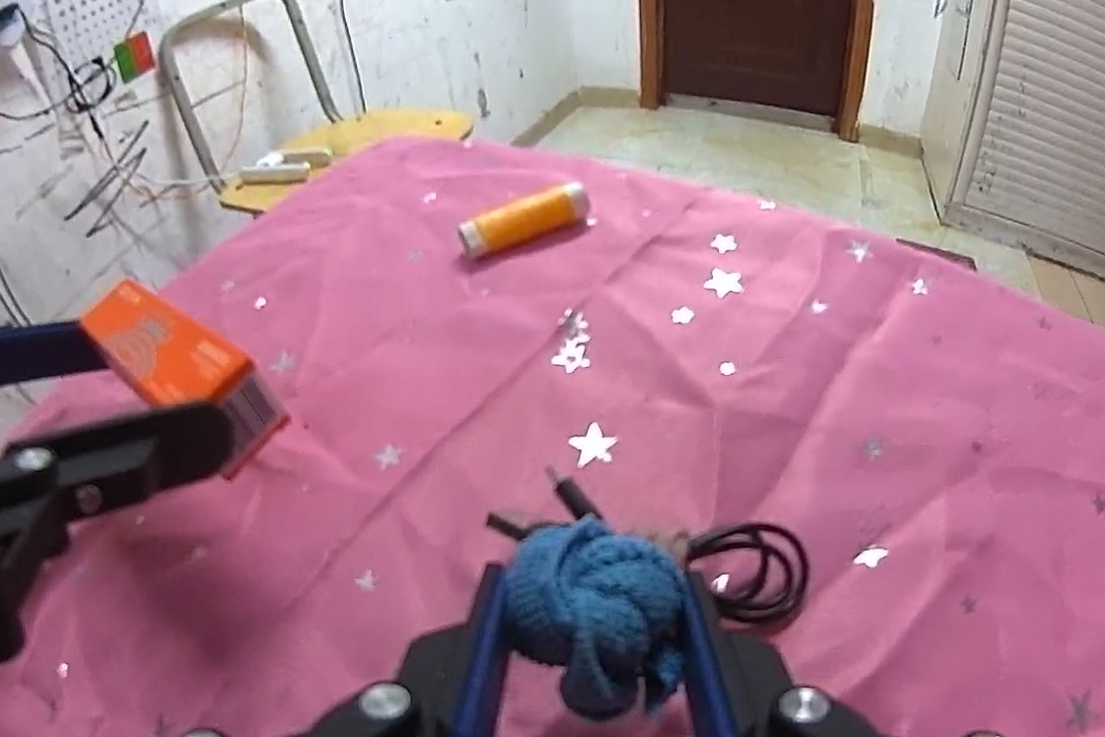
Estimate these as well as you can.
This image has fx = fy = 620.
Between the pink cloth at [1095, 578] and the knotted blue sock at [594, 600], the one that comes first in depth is the knotted blue sock.
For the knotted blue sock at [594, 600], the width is 3.0 cm.
